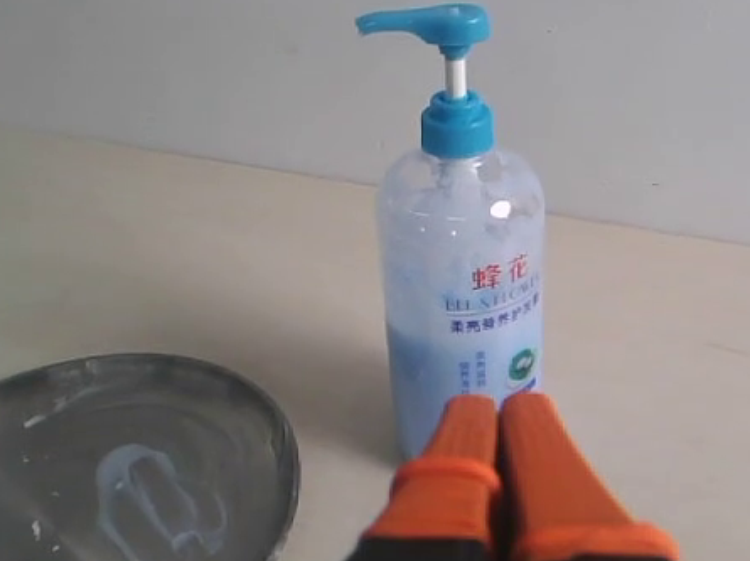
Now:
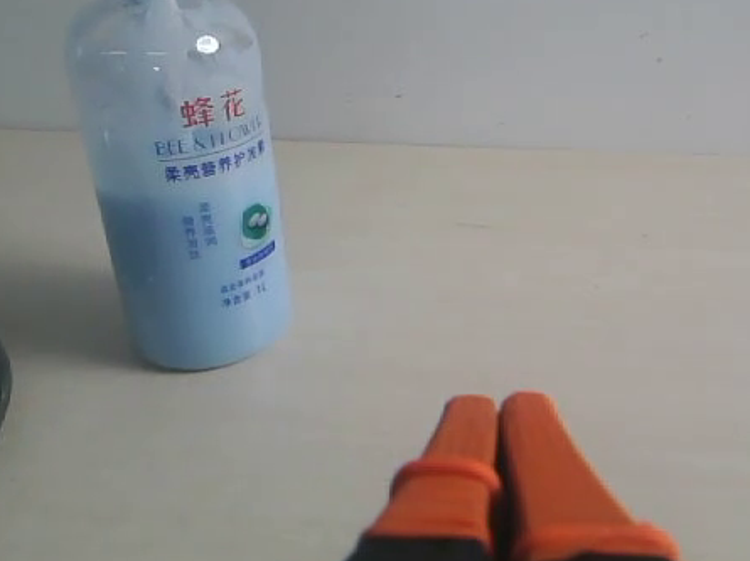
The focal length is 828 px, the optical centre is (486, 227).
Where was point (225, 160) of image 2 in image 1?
[503, 316]
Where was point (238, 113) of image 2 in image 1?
[521, 275]
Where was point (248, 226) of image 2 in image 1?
[515, 369]
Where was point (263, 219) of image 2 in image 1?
[529, 362]
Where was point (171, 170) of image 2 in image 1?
[456, 323]
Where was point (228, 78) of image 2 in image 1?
[516, 243]
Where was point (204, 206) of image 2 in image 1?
[481, 354]
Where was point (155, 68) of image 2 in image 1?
[453, 232]
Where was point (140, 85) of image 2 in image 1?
[440, 250]
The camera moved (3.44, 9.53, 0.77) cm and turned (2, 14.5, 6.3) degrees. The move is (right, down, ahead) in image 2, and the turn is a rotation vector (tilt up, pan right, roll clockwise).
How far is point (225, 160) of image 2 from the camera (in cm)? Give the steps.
Same point in image 1: (503, 316)
Lens distortion: small
Corrected for the turn = (503, 316) rotated by (-2, -14.5, -6.3) degrees = (302, 357)
Shift in y = 357 - 160 = 197 px
Pixels from centre = 357 - 227 = 130 px
Depth = (focal length × move down - pixels from centre × move ahead) / shift = (828 × 9.53 - 130 × 0.77) / 197 = (7890.84 - 100.1) / 197 = 7790.74 / 197 = 39.5 cm
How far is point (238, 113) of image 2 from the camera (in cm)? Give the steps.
Same point in image 1: (521, 275)
Lens distortion: small
Corrected for the turn = (521, 275) rotated by (-2, -14.5, -6.3) degrees = (316, 313)
Shift in y = 313 - 113 = 200 px
Pixels from centre = 313 - 227 = 86 px
Depth = (focal length × move down - pixels from centre × move ahead) / shift = (828 × 9.53 - 86 × 0.77) / 200 = (7890.84 - 66.22) / 200 = 7824.62 / 200 = 39.1 cm
